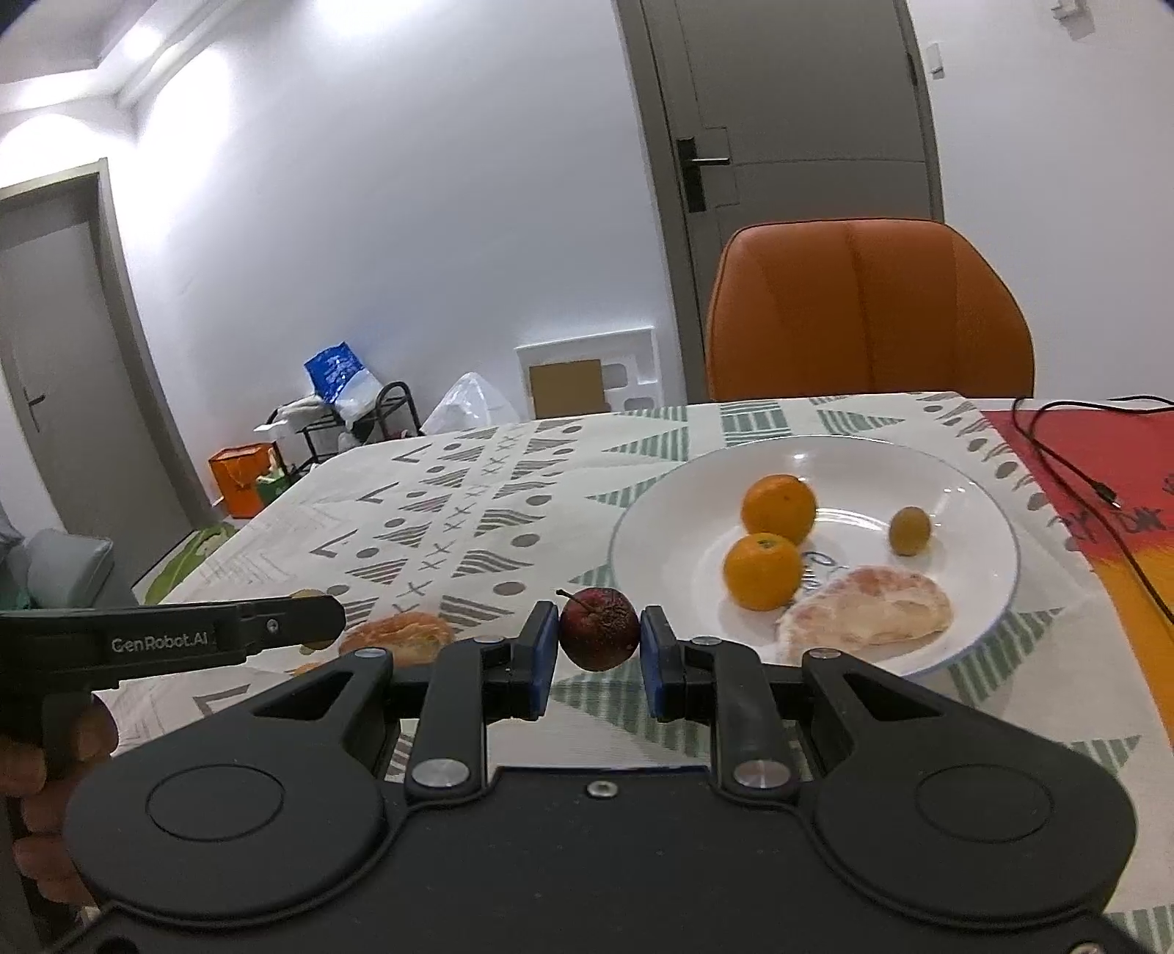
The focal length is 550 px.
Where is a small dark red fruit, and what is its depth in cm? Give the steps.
Location: (599, 628)
Edge pixels: (597, 587), (601, 672)
Size in pixels = sqrt((601 - 597)^2 + (672 - 587)^2) = 85 px
True size ≈ 2.1 cm
Depth = focal length * true size / size in pixels = 550 * 2.1 / 85 = 13.6 cm
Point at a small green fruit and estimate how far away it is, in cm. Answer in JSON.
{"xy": [910, 531], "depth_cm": 25.7}
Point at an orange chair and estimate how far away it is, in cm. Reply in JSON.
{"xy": [870, 309], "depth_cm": 66.2}
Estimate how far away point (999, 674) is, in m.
0.185
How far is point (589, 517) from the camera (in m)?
0.361
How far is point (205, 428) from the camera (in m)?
2.239
